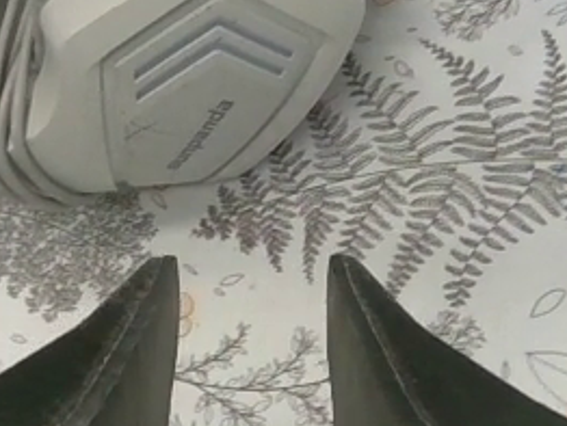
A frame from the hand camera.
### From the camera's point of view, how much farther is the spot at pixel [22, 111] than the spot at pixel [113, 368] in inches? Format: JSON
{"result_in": 7.1}

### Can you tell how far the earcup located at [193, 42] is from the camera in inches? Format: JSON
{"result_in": 9.6}

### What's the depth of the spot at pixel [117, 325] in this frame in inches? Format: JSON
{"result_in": 4.3}

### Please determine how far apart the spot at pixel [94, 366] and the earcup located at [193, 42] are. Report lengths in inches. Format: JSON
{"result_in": 6.5}

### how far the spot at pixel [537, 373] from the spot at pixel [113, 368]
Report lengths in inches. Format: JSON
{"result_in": 7.6}

